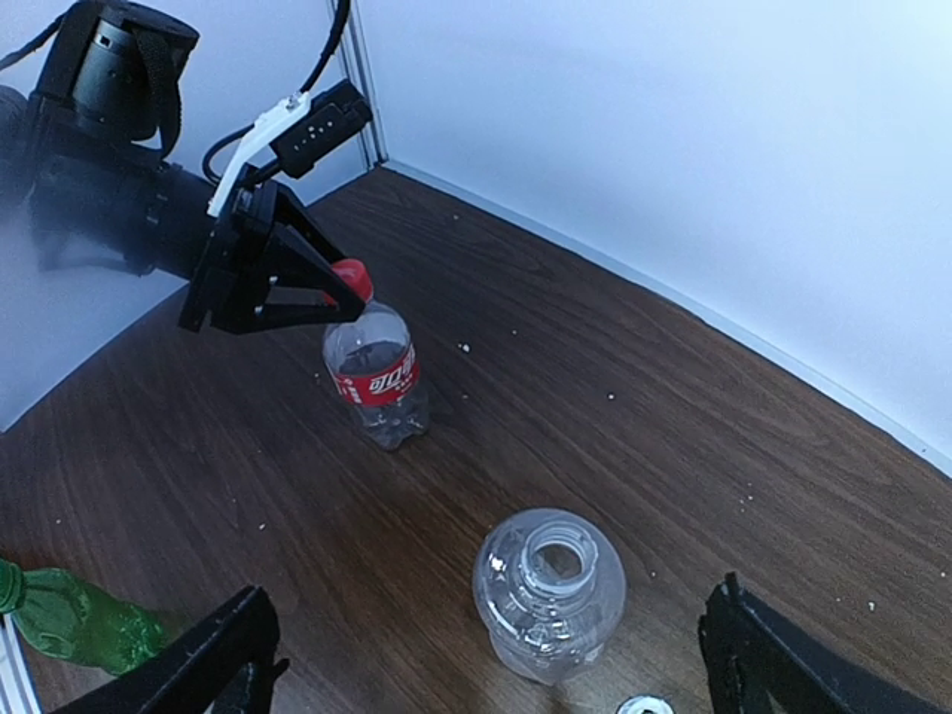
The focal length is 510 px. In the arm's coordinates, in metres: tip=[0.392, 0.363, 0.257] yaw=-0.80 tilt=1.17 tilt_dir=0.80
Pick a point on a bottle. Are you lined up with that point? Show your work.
Bottle: pixel (551, 588)
Going straight down, the gripper lands at: (518, 699)
Error right in the picture ≈ 0.017 m
Error up in the picture ≈ 0.031 m
Picture right, in the arm's axes = (cos(yaw), sin(yaw)) = (cos(-0.80), sin(-0.80)) = (0.697, -0.717)
Picture up, in the arm's axes = (-sin(yaw), cos(yaw)) = (0.717, 0.697)
Move = error right × picture right + error up × picture up = 0.017 × (0.697, -0.717) + 0.031 × (0.717, 0.697) = (0.034, 0.009) m
Goal = tip + move = (0.392, 0.363) + (0.034, 0.009) = (0.426, 0.372) m
Distance to move = √(0.034² + 0.009²) = 0.035 m
Lined up (within 0.02 m)? 0.035 ≥ 0.02, so no
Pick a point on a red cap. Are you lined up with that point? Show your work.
Red cap: pixel (351, 271)
Going straight down, the gripper lands at: (518, 699)
Error right in the picture ≈ -0.084 m
Error up in the picture ≈ 0.214 m
Picture right, in the arm's axes = (cos(yaw), sin(yaw)) = (cos(-0.80), sin(-0.80)) = (0.697, -0.717)
Picture up, in the arm's axes = (-sin(yaw), cos(yaw)) = (0.717, 0.697)
Move = error right × picture right + error up × picture up = -0.084 × (0.697, -0.717) + 0.214 × (0.717, 0.697) = (0.095, 0.209) m
Goal = tip + move = (0.392, 0.363) + (0.095, 0.209) = (0.487, 0.572) m
Distance to move = √(0.095² + 0.209²) = 0.230 m
Lined up (within 0.02 m)? 0.230 ≥ 0.02, so no
